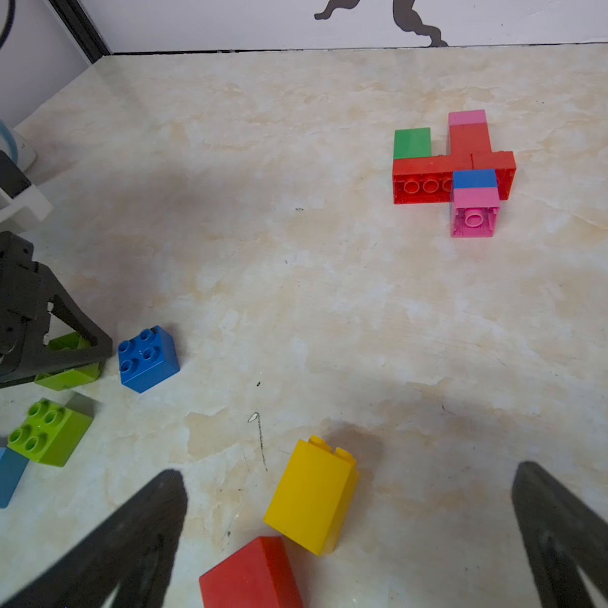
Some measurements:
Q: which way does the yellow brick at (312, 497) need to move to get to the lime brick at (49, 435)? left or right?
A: left
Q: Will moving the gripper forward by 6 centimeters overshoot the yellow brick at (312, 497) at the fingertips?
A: yes
